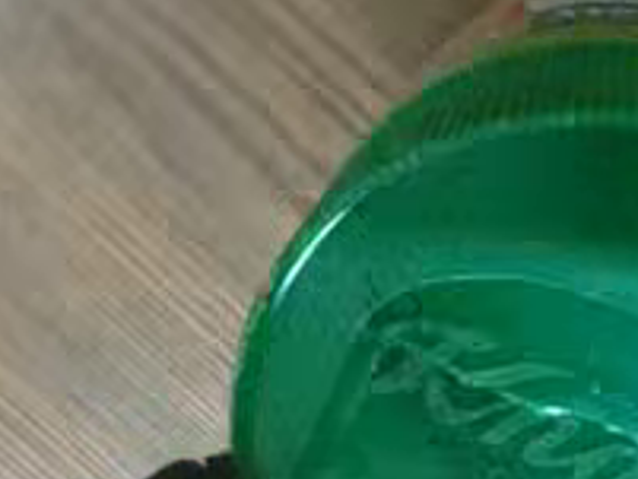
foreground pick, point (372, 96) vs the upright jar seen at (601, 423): upright jar seen at (601, 423)
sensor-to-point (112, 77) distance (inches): 7
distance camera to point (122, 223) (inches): 8
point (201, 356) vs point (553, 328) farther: point (201, 356)
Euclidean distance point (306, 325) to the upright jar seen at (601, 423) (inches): 1
